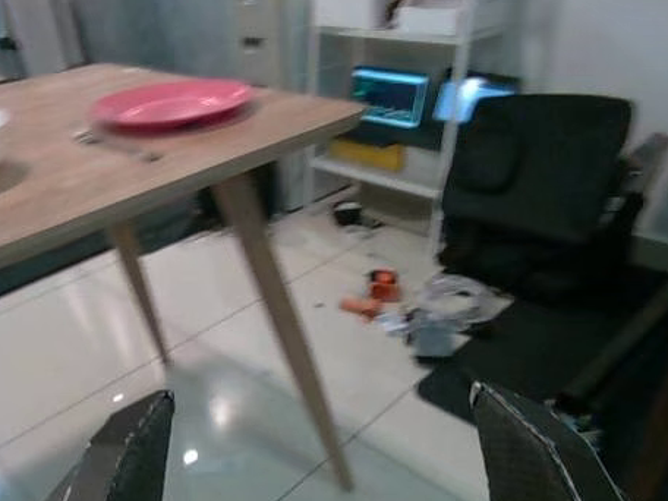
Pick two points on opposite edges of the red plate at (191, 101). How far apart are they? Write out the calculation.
True span ≈ 20.9 cm
Opposite edges: (91, 115), (251, 94)
Span in the image = √((251 − 91)² + (115 − 94)²) = 161 px
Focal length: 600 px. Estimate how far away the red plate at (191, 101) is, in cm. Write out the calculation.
Depth = focal length × true span / span in the image = 600 × 20.9 / 161 = 77.9 cm
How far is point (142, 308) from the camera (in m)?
1.290
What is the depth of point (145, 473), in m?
0.085
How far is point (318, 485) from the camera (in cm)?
106.9
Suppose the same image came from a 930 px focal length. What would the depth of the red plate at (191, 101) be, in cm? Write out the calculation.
Depth = focal length × true span / span in the image = 930 × 20.9 / 161 = 120.7 cm
